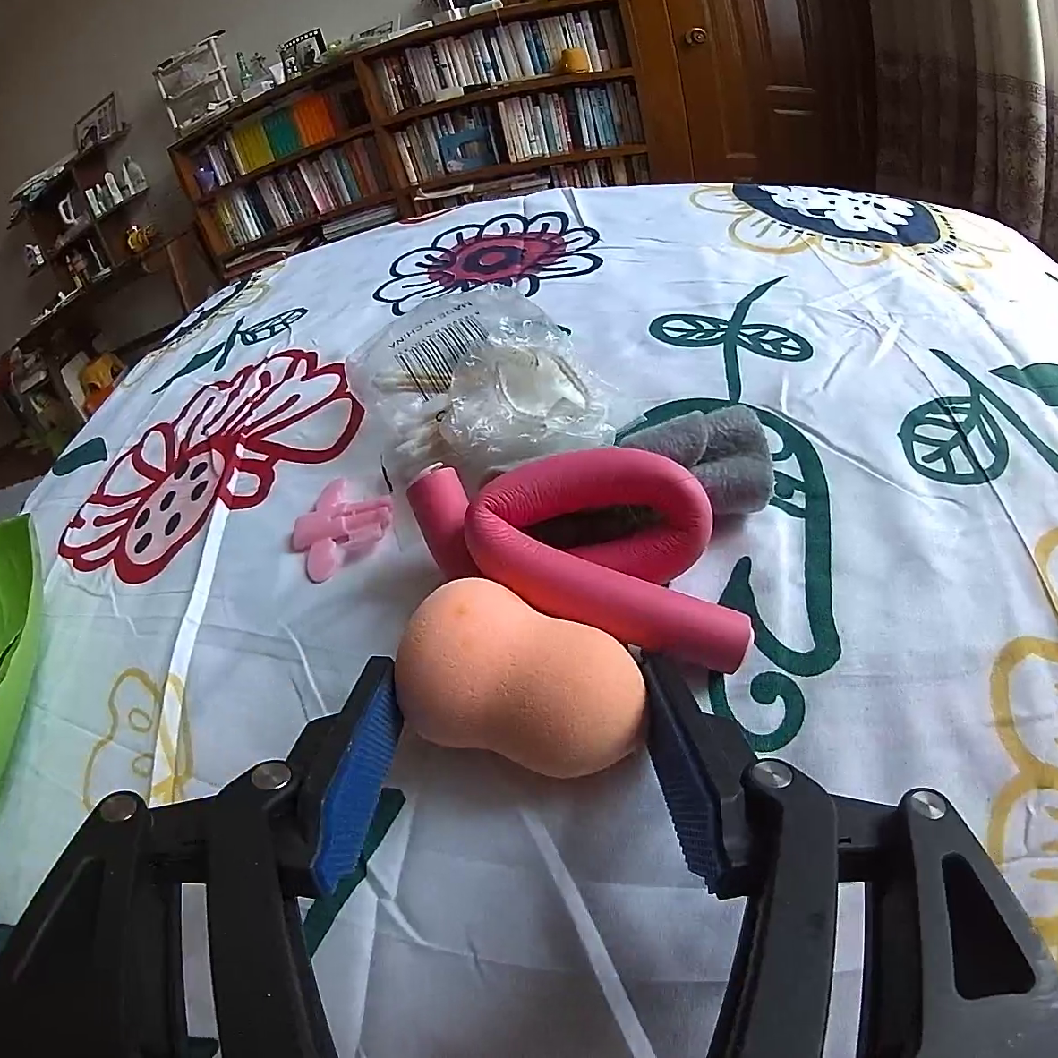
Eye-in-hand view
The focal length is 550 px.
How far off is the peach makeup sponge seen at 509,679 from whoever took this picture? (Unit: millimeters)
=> 105
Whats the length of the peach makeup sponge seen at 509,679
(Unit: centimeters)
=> 5.2
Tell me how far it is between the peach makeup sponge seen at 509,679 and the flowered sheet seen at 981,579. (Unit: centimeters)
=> 13.6
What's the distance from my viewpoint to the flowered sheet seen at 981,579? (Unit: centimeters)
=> 11.9
